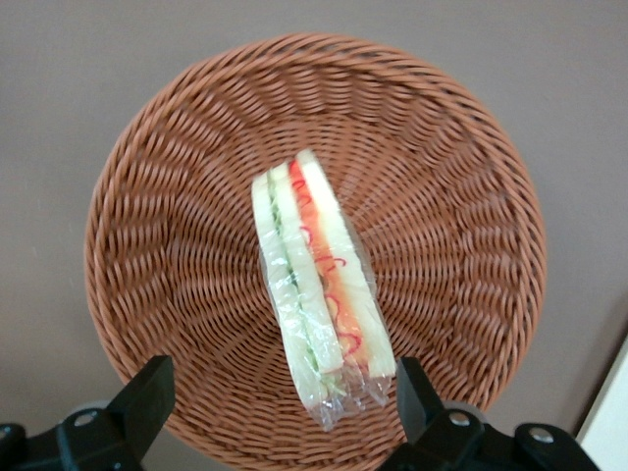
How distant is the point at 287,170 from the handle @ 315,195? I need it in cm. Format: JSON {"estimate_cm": null}
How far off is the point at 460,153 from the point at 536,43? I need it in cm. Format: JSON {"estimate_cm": 10.8}
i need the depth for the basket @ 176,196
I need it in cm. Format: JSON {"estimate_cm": 27.5}
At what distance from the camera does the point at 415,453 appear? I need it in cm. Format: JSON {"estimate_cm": 8.4}
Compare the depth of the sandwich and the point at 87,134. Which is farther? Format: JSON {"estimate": "point at 87,134"}
